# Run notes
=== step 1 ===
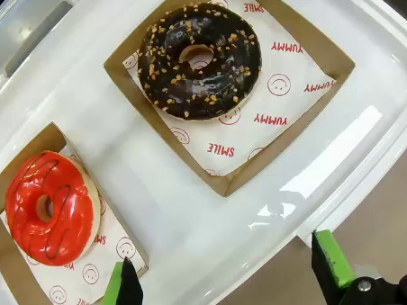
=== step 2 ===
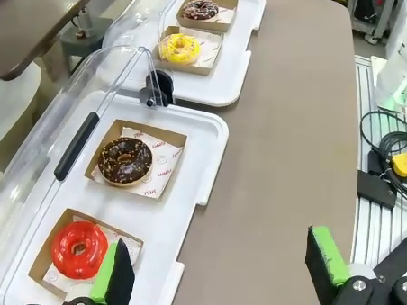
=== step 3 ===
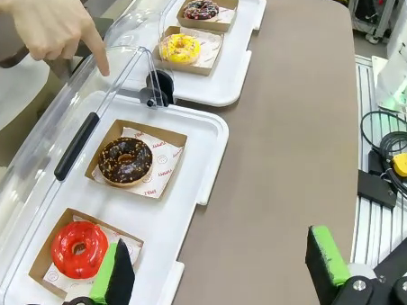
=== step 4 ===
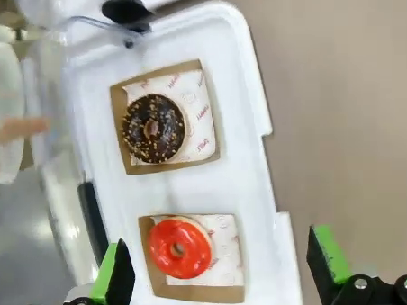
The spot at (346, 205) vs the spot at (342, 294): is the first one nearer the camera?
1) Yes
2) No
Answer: 2) No
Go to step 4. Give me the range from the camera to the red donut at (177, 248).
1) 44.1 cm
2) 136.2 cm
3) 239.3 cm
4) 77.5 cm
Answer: 1) 44.1 cm
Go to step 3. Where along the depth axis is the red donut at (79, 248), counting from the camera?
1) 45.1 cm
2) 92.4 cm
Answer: 1) 45.1 cm
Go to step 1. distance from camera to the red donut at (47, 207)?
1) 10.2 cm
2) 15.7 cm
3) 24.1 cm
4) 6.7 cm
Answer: 3) 24.1 cm
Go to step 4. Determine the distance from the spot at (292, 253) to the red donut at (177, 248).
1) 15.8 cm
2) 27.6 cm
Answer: 1) 15.8 cm
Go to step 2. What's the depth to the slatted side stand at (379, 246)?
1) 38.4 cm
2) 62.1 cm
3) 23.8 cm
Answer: 2) 62.1 cm
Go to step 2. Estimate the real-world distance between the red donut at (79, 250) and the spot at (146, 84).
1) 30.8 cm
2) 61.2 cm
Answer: 1) 30.8 cm
